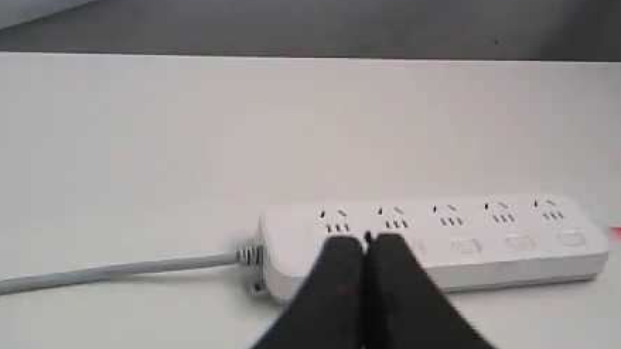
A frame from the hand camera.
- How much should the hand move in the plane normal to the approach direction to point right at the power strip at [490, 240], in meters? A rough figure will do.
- right: 0.09 meters, then down: 0.17 meters
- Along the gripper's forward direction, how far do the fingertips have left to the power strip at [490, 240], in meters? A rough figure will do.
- 0.31 meters
